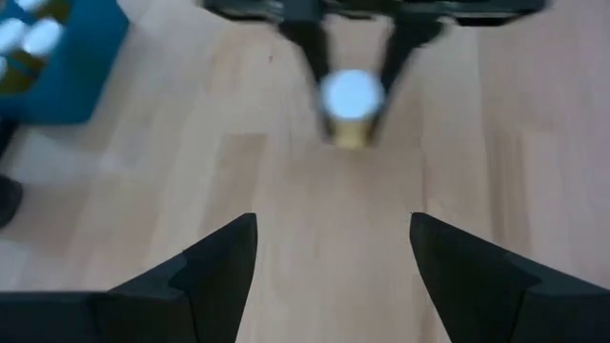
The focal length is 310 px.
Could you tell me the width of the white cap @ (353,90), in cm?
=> 3.0 centimeters
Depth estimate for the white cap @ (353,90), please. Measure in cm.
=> 15.1 centimeters
